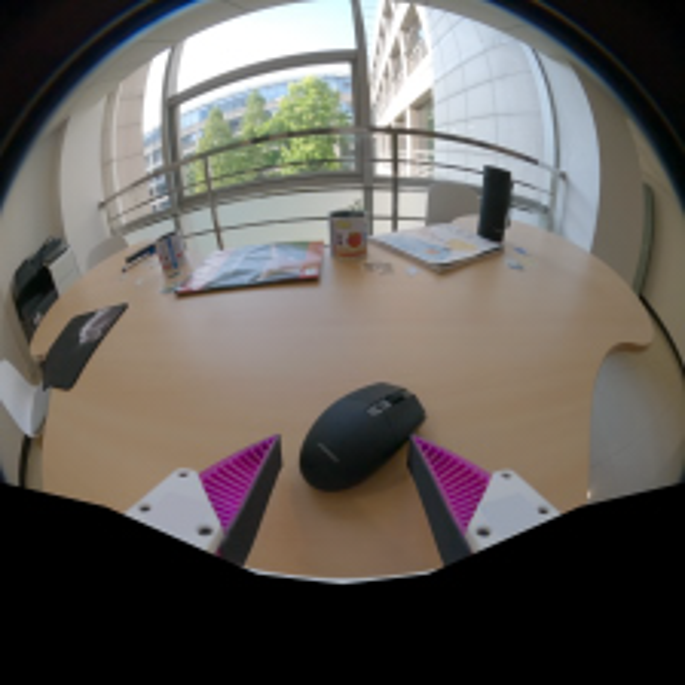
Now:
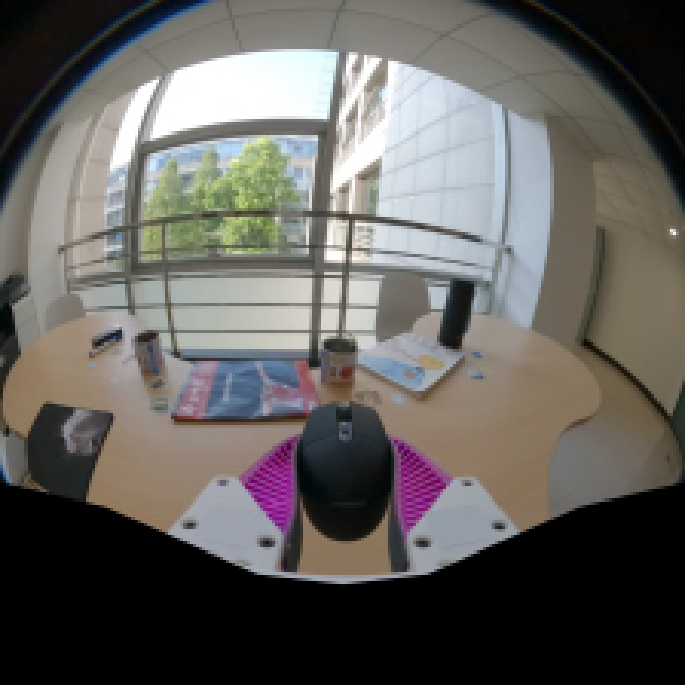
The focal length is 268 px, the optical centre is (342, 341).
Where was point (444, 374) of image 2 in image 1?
[474, 256]
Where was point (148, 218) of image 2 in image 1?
[187, 156]
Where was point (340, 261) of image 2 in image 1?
[389, 175]
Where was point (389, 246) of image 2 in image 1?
[438, 160]
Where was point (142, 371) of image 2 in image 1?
[163, 267]
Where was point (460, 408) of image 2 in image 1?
[487, 287]
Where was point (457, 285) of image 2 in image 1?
[491, 173]
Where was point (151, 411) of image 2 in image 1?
[161, 294]
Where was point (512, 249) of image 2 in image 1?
[566, 175]
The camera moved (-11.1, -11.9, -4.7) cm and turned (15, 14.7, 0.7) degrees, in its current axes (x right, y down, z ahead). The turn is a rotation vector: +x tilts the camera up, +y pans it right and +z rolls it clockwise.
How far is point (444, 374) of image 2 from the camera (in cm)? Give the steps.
Same point in image 1: (474, 256)
Lens distortion: too large to triangulate
Depth ≈ 61.5 cm
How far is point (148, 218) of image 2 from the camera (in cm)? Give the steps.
Same point in image 1: (187, 156)
Lens distortion: too large to triangulate
Depth ≈ 143.7 cm
